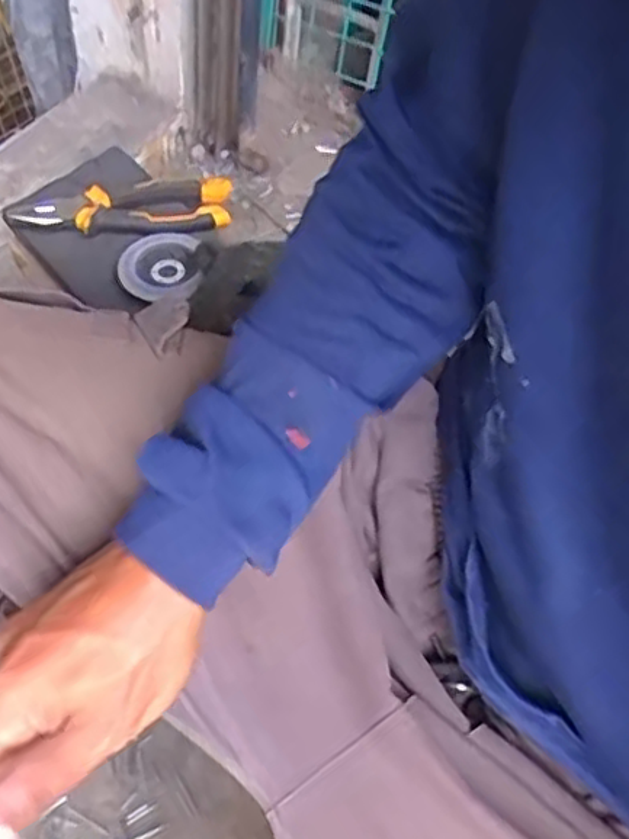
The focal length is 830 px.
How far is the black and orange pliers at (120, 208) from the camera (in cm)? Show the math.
Opposite edges: (3, 216), (228, 202)
Physical span parallel to the image plane ~ 20.1 cm
Span in pixels = sqrt((228 - 3)**2 + (216 - 202)**2) = 225 px
Distance = focal length * physical span / span in pixels = 830 * 20.1 / 225 = 74.1 cm
